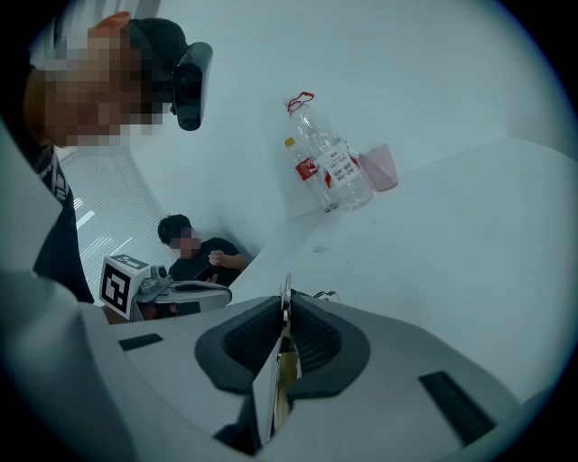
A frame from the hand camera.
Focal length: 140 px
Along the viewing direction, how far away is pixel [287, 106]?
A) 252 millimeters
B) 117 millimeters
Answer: A)
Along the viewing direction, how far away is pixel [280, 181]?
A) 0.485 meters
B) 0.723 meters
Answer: A)
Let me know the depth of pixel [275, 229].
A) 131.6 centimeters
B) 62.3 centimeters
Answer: B)
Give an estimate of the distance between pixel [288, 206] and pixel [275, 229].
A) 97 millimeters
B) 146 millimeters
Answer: B)
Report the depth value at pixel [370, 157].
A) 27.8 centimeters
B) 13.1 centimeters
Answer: A)
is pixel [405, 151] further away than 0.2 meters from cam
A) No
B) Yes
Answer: B)
